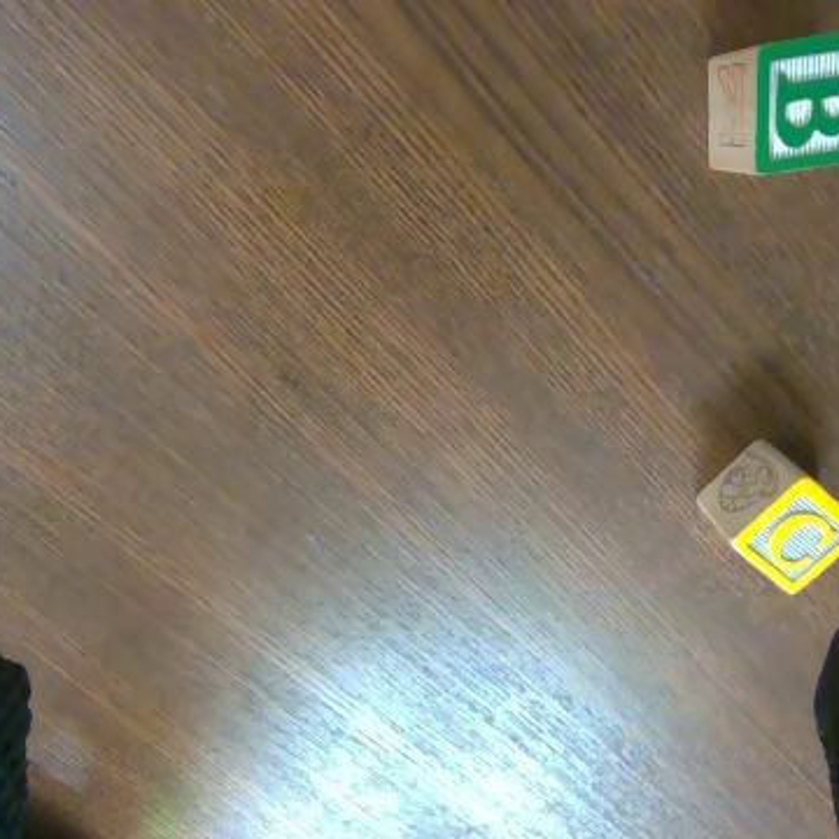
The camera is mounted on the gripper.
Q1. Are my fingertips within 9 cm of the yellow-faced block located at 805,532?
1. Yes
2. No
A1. 2

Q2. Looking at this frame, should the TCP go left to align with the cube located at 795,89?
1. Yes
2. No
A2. 2

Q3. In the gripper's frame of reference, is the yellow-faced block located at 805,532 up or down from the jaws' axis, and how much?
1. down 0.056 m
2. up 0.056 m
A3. 1

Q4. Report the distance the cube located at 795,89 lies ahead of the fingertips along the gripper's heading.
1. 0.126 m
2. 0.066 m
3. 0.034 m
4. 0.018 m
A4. 1

